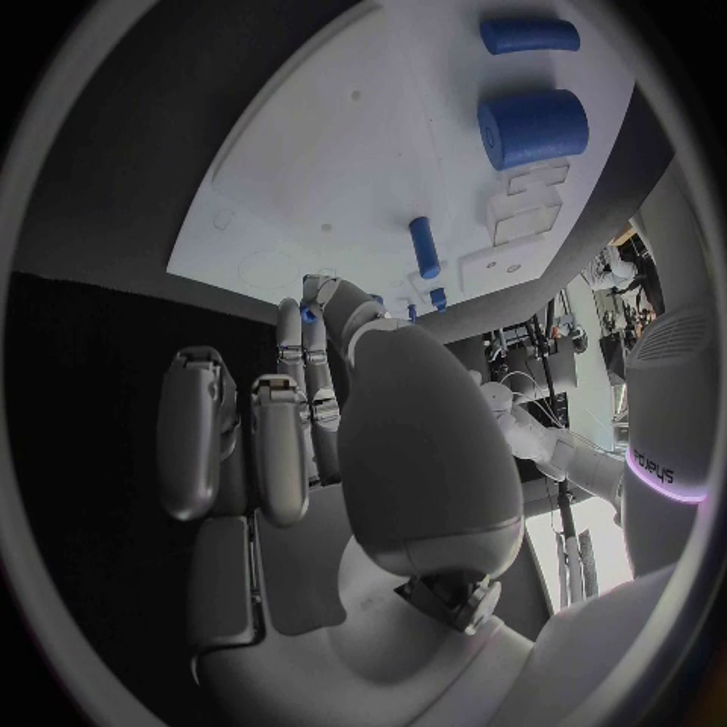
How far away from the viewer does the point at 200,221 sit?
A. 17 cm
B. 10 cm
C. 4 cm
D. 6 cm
B
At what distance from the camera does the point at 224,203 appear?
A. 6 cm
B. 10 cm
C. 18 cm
B
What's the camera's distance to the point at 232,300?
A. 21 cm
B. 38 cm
A
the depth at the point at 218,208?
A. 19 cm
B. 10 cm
B
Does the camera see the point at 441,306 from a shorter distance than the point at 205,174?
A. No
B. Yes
A
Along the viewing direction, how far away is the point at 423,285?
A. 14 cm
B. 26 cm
B
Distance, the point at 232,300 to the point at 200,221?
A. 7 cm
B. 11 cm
B
